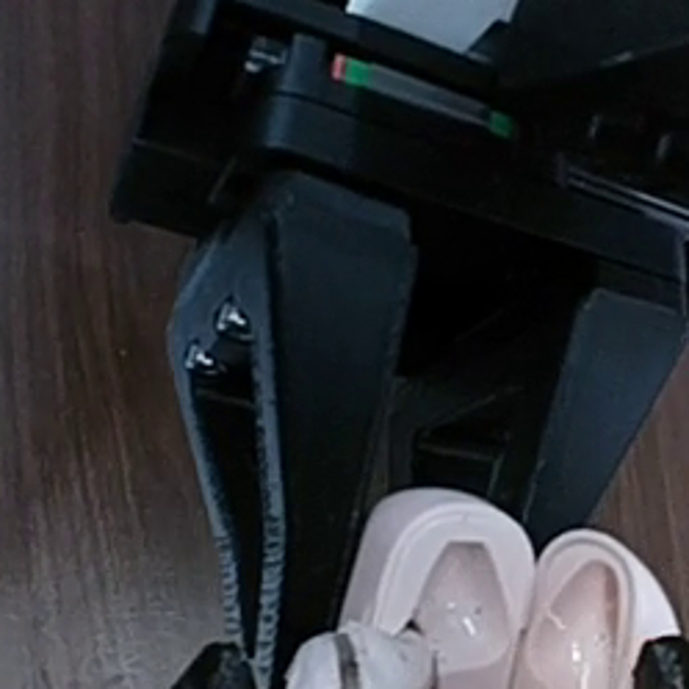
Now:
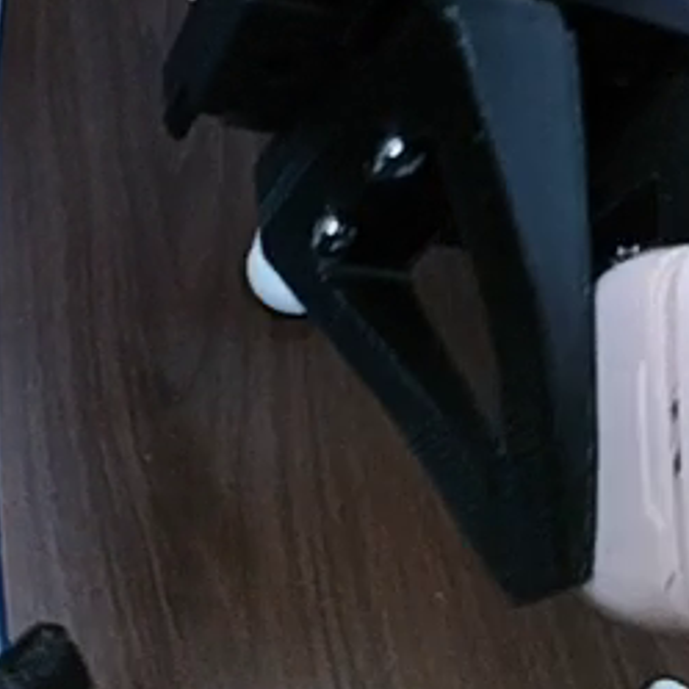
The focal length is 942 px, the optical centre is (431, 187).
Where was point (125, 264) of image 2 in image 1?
[113, 154]
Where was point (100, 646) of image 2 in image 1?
[68, 536]
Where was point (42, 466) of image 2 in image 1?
[21, 354]
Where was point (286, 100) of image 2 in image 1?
moved
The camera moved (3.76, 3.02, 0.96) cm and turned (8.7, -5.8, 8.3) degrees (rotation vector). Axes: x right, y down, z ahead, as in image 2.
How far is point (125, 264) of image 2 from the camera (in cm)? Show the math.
Match in image 1: (113, 154)
Lens distortion: too large to triangulate
Depth ≈ 39.0 cm
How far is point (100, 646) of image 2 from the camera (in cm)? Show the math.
Match in image 1: (68, 536)
Lens distortion: too large to triangulate
Depth ≈ 29.7 cm
